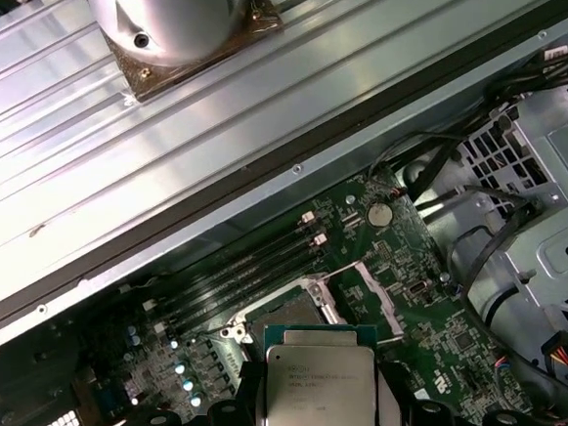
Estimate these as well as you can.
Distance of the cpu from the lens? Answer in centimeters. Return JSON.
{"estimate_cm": 14.5}
